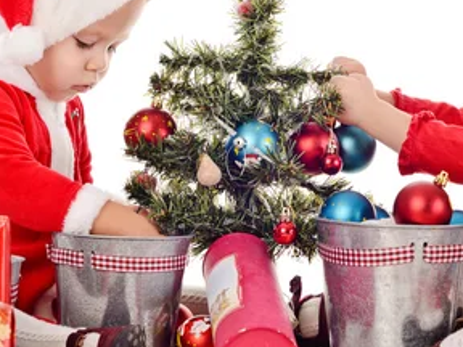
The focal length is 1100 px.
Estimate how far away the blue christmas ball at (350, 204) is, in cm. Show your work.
Endpoints: (319, 211), (375, 211)
Physical size ≈ 8.0 cm
Apparent size = 375 − 319 = 56 px
Distance from the camera = focal length × physical size / apparent size = 1100 × 8.0 / 56 = 157.1 cm
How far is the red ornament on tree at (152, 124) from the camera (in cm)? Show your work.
Endpoints: (124, 129), (176, 129)
Physical size ≈ 8.0 cm
Apparent size = 176 − 124 = 52 px
Distance from the camera = focal length × physical size / apparent size = 1100 × 8.0 / 52 = 169.2 cm
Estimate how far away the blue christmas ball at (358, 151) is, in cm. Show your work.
Endpoints: (351, 125), (351, 173)
Physical size ≈ 7.6 cm
Apparent size = 173 − 125 = 48 px
Distance from the camera = focal length × physical size / apparent size = 1100 × 7.6 / 48 = 174.2 cm
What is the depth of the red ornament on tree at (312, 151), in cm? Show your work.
Endpoints: (312, 121), (312, 175)
Physical size ≈ 8.2 cm
Apparent size = 175 − 121 = 54 px
Distance from the camera = focal length × physical size / apparent size = 1100 × 8.2 / 54 = 167.0 cm
